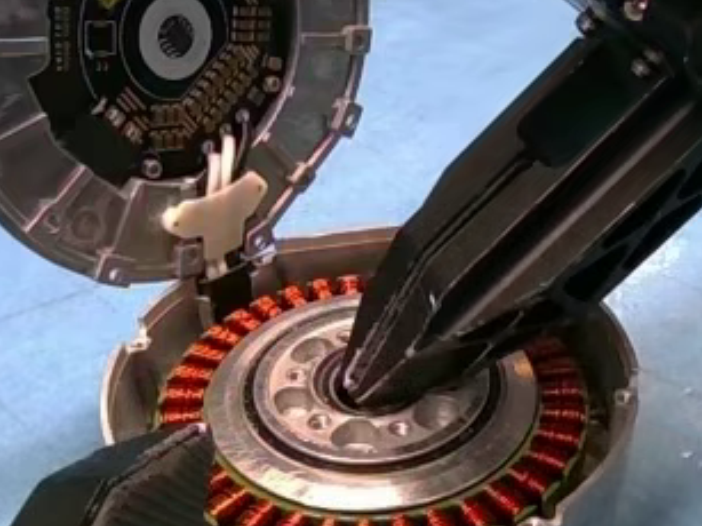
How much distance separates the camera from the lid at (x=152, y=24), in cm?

15.0 cm

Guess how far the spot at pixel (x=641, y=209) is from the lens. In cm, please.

13.0 cm

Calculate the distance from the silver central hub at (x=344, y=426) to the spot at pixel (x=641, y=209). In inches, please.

2.2 in

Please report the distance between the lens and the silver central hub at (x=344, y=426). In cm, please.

14.0 cm

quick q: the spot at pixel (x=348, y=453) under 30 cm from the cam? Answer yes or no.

yes

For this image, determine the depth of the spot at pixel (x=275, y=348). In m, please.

0.157 m

